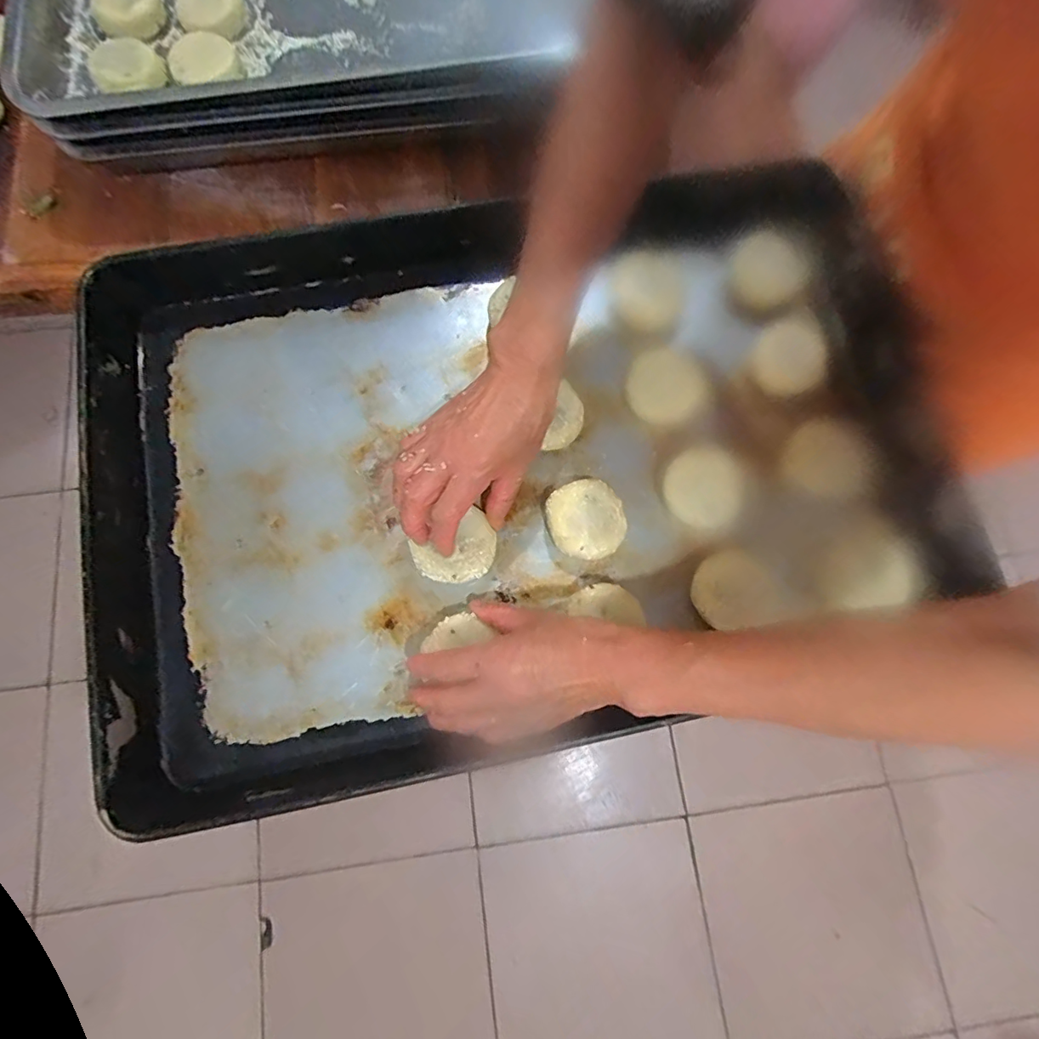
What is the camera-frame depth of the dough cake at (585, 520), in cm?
38.6
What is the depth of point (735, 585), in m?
0.36
